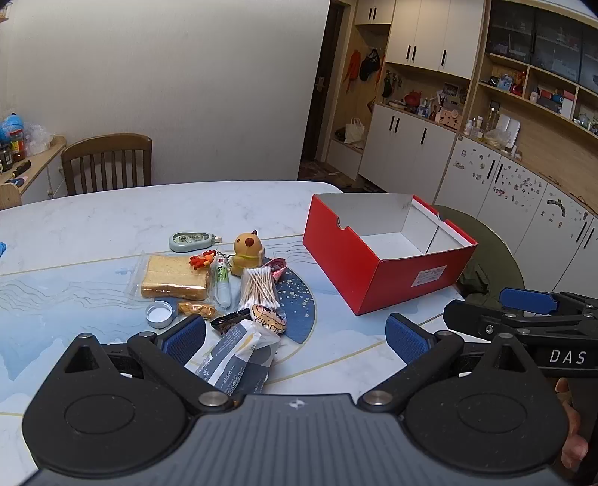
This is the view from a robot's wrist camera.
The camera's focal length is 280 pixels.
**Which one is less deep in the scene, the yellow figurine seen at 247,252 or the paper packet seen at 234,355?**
paper packet

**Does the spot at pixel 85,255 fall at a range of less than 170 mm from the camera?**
Nope

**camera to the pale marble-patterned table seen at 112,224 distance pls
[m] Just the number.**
0.494

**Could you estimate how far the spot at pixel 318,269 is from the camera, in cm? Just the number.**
49.6

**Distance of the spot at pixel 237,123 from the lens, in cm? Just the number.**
127.4

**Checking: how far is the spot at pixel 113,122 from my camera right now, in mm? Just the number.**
963

